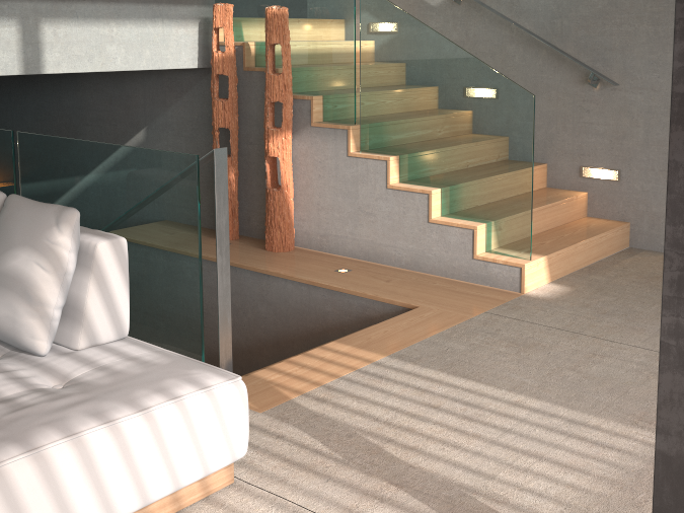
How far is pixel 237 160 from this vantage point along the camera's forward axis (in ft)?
20.7

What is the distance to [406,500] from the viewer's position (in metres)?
2.91

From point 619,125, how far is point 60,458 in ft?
15.0

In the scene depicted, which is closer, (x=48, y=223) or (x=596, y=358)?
(x=48, y=223)

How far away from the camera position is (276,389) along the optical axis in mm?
3790

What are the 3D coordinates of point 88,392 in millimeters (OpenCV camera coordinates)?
(-748, 398, 2769)

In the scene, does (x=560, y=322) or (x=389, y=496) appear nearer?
(x=389, y=496)

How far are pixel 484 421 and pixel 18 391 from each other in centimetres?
165

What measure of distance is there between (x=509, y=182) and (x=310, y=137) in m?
1.49

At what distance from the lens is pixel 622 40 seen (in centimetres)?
578

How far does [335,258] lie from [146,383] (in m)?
3.11

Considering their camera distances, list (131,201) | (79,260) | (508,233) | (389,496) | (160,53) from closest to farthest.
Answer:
1. (389,496)
2. (79,260)
3. (131,201)
4. (508,233)
5. (160,53)

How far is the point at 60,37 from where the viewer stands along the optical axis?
5.45 meters

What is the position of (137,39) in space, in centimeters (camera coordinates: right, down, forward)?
(-134, -143, 586)

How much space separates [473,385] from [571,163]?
2.91 m

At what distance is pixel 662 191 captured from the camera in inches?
229

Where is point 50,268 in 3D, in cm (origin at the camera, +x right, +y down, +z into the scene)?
(-97, 3, 307)

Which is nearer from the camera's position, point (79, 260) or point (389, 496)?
point (389, 496)

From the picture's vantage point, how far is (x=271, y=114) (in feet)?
19.4

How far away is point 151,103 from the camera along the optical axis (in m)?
6.97

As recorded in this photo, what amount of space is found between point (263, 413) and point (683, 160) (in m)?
2.10

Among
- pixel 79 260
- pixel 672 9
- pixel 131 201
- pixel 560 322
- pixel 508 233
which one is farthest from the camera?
pixel 672 9

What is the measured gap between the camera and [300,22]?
5889 millimetres
